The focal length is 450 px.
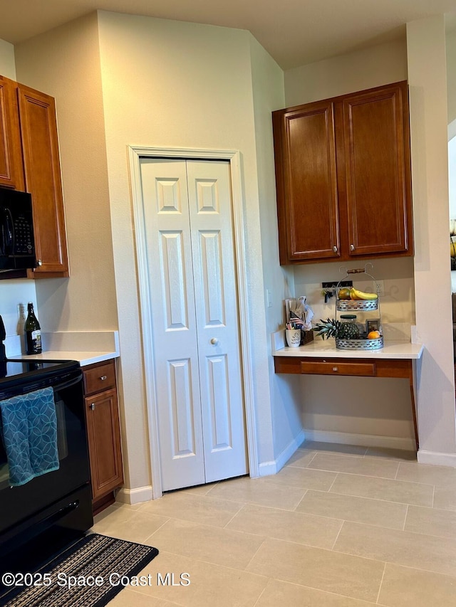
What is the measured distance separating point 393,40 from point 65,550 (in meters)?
3.77

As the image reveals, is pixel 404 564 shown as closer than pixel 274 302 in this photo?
Yes

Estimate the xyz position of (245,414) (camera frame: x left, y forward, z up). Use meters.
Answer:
(-0.12, 2.98, -0.74)

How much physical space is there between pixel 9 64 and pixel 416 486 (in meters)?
3.67

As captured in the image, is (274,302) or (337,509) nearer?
(337,509)

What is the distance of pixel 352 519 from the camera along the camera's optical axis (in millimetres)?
2428

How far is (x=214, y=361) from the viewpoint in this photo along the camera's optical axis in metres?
2.92

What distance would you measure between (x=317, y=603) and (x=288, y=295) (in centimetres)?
213

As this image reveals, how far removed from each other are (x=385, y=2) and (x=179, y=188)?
164cm

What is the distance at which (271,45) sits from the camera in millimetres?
3119

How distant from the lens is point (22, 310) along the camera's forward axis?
2881mm

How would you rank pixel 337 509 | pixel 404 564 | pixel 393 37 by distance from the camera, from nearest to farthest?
1. pixel 404 564
2. pixel 337 509
3. pixel 393 37

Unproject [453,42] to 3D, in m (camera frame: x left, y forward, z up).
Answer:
(-1.54, 3.07, 1.78)

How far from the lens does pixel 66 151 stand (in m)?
2.78

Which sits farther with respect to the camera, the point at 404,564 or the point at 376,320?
the point at 376,320

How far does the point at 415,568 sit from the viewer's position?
1984 millimetres

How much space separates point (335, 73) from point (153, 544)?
132 inches

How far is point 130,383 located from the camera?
2.73m

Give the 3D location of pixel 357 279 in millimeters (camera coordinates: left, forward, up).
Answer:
(-978, 3406, 183)

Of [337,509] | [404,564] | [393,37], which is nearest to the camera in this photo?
[404,564]

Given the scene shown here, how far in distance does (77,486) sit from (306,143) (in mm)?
2630

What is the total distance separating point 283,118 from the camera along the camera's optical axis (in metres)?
3.24

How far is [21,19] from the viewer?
2.62 meters
